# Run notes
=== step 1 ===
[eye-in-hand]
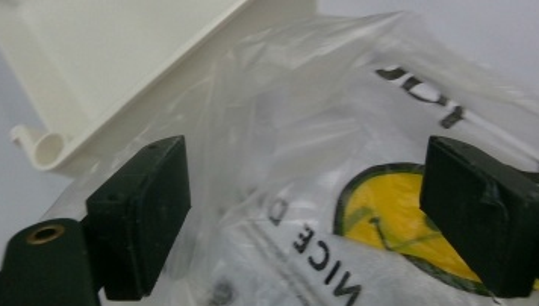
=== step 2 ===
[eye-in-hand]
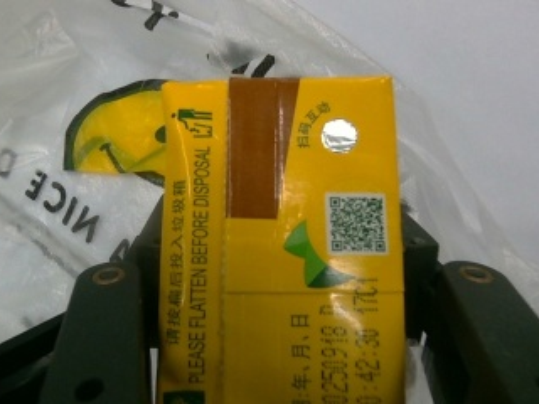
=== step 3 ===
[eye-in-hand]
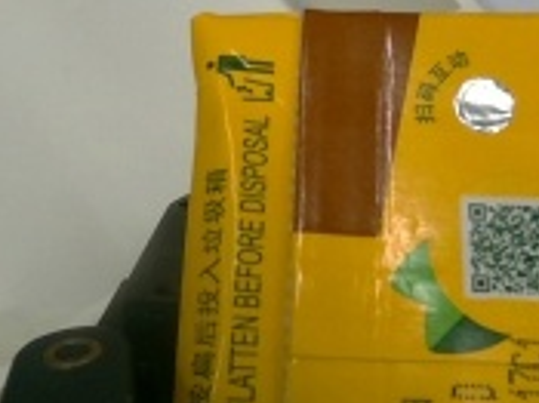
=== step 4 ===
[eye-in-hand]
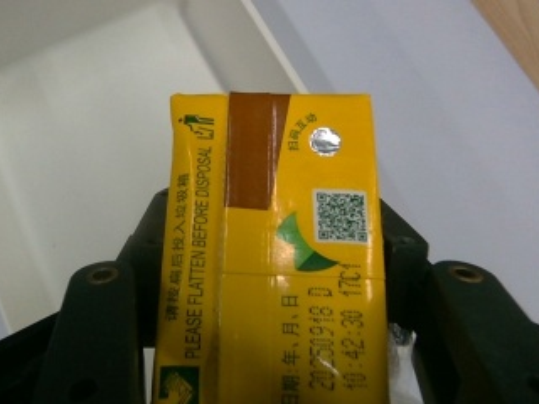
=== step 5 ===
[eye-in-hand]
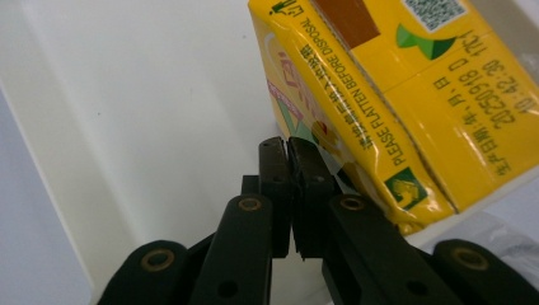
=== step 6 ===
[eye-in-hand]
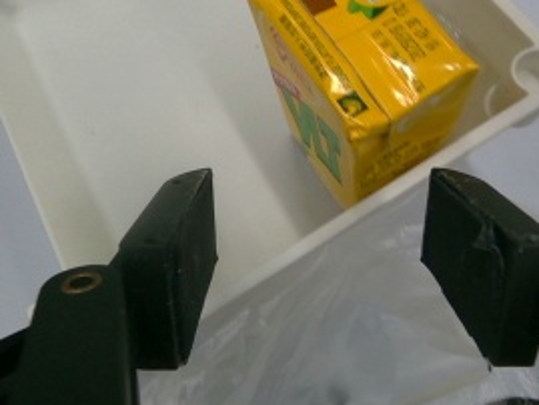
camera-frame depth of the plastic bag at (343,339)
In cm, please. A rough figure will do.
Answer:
Roughly 19 centimetres
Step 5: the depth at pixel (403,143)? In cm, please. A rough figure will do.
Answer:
Roughly 6 centimetres
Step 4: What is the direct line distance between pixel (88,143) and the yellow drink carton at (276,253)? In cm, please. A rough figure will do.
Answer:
Roughly 23 centimetres
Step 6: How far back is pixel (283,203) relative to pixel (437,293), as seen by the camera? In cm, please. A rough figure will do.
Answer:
Roughly 3 centimetres
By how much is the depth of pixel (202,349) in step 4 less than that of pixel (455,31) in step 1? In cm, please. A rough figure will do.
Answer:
14 centimetres
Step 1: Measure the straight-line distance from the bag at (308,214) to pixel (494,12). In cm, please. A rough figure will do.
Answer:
Roughly 18 centimetres
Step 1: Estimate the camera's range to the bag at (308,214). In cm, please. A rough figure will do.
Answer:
Roughly 19 centimetres
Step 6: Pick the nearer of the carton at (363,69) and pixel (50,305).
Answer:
Pixel (50,305)
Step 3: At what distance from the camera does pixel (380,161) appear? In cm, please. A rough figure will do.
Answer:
Roughly 8 centimetres
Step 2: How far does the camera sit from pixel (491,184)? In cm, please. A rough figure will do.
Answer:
Roughly 18 centimetres
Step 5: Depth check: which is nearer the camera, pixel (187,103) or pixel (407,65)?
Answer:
Pixel (407,65)
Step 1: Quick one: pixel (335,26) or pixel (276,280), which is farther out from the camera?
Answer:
Pixel (276,280)
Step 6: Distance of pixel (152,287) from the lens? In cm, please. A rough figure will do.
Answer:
Roughly 7 centimetres
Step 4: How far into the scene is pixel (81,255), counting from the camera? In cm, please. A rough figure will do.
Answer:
Roughly 24 centimetres
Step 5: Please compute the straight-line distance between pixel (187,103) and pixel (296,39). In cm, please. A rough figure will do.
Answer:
Roughly 13 centimetres
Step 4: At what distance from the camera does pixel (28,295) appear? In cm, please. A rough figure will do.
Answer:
Roughly 22 centimetres
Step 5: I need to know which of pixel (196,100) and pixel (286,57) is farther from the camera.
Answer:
Pixel (196,100)
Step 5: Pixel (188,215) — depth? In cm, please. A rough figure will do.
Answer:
Roughly 16 centimetres
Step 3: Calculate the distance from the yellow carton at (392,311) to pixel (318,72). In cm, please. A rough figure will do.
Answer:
Roughly 3 centimetres
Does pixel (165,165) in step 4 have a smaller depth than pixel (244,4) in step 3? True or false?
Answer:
True
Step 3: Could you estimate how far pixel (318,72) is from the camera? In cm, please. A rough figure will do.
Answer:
Roughly 8 centimetres
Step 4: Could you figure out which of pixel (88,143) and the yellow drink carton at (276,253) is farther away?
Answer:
Pixel (88,143)
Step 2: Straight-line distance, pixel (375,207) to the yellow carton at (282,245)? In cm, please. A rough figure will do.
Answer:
Roughly 2 centimetres
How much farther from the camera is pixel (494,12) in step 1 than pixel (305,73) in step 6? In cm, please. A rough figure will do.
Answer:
8 centimetres
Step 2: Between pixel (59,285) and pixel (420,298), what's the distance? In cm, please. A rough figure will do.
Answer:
Roughly 16 centimetres
